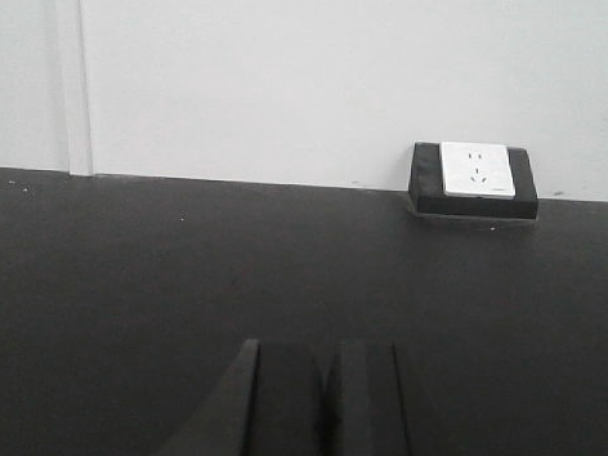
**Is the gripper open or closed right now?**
It looks closed or very nearly closed, with its two dark fingers close together.

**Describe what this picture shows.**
A robot's dark gripper fingers point over a mostly bare black surface toward a white wall, with a white power socket in a black housing on the right.

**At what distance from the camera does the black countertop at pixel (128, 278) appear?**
roughly 55.0 centimetres

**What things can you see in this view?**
I can see a dark flat surface, a white wall with a narrow vertical strip, a white power socket on a black angled base, and the dark gripper fingers.

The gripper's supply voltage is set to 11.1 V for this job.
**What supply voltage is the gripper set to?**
11.1 V

